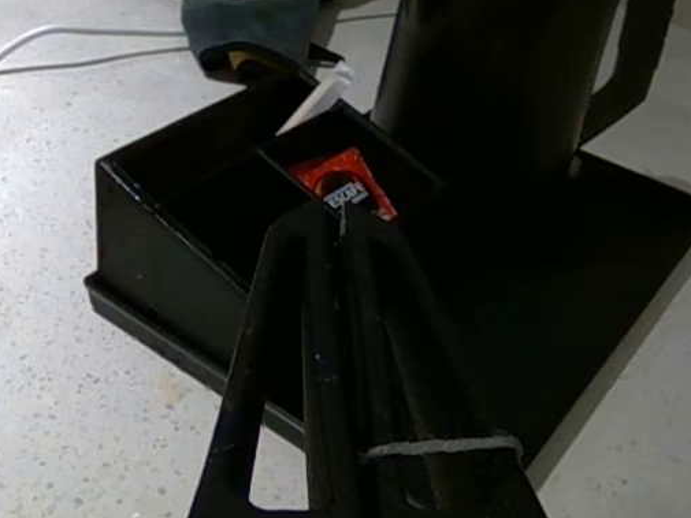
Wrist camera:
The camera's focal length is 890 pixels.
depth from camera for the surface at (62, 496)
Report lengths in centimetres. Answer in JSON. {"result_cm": 38.0}
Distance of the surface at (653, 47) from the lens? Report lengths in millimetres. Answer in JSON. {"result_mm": 577}
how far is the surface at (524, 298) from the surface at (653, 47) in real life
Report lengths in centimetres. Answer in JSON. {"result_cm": 18.2}
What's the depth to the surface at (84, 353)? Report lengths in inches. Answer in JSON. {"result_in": 17.7}
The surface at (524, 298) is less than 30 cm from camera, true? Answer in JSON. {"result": false}
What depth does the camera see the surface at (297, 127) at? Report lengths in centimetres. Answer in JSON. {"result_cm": 50.7}
